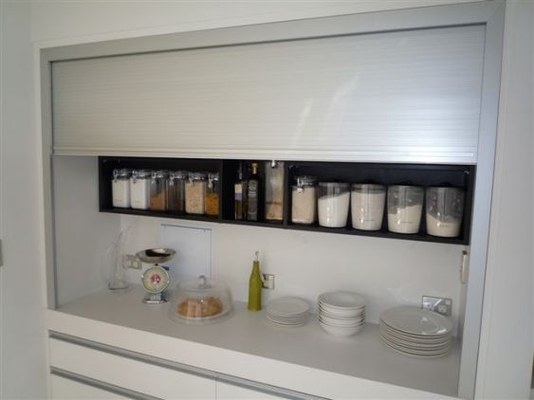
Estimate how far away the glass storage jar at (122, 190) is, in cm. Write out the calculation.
Edge pixels: (121, 168), (120, 207)
Physical size ≈ 22.5 cm
Apparent size = √((121 - 120)² + (207 - 168)²) = 39 px
Focal length ≈ 370 px
Distance from the camera = focal length · physical size / apparent size = 370 · 22.5 / 39 = 213.5 cm
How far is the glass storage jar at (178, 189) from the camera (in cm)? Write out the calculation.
Edge pixels: (177, 171), (175, 212)
Physical size ≈ 22.4 cm
Apparent size = √((177 - 175)² + (212 - 171)²) = 41 px
Distance from the camera = focal length · physical size / apparent size = 370 · 22.4 / 41 = 202.1 cm
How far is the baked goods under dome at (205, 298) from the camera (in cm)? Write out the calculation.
Edge pixels: (171, 300), (232, 300)
Physical size ≈ 31.5 cm
Apparent size = 232 - 171 = 61 px
Distance from the camera = focal length · physical size / apparent size = 370 · 31.5 / 61 = 191.1 cm
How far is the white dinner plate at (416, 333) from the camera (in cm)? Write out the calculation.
Edge pixels: (380, 331), (452, 332)
Physical size ≈ 30.0 cm
Apparent size = √((452 - 380)² + (332 - 331)²) = 72 px
Distance from the camera = focal length · physical size / apparent size = 370 · 30.0 / 72 = 154.2 cm
